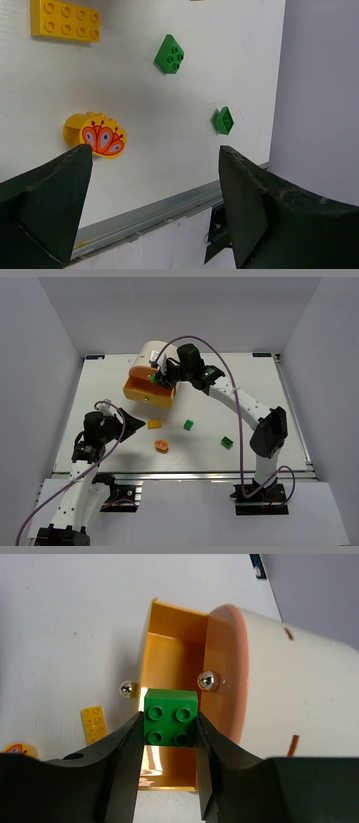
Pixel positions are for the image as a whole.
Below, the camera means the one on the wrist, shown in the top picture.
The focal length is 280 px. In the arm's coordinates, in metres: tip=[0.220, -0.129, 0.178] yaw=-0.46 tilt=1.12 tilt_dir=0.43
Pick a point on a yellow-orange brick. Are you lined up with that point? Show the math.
Yellow-orange brick: at (65, 20)
Where the gripper would land, going straight down: (16, 126)
Error right in the image ≈ 0.040 m
Error up in the image ≈ 0.098 m
Image right, in the arm's axes = (cos(yaw), sin(yaw)) = (cos(-0.46), sin(-0.46)) = (0.896, -0.444)
Image up, in the arm's axes = (-sin(yaw), cos(yaw)) = (0.444, 0.896)
Move = error right · image right + error up · image up = 0.040 · (0.896, -0.444) + 0.098 · (0.444, 0.896) = (0.079, 0.070) m
New position = tip + move = (0.220, -0.129) + (0.079, 0.070) = (0.299, -0.059) m
Distance to move = √(0.079² + 0.070²) = 0.106 m
Lined up (within 0.02 m)? 0.106 ≥ 0.02, so no
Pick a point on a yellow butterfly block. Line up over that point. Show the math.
Yellow butterfly block: at (100, 137)
Where the gripper would land, going straight down: (16, 126)
Error right in the image ≈ 0.072 m
Error up in the image ≈ -0.017 m
Image right, in the arm's axes = (cos(yaw), sin(yaw)) = (cos(-0.46), sin(-0.46)) = (0.896, -0.444)
Image up, in the arm's axes = (-sin(yaw), cos(yaw)) = (0.444, 0.896)
Move = error right · image right + error up · image up = 0.072 · (0.896, -0.444) + (-0.017) · (0.444, 0.896) = (0.057, -0.047) m
New position = tip + move = (0.220, -0.129) + (0.057, -0.047) = (0.277, -0.176) m
Distance to move = √(0.057² + (-0.047)²) = 0.074 m
Lined up to begin with (within 0.02 m)? 0.074 ≥ 0.02, so no
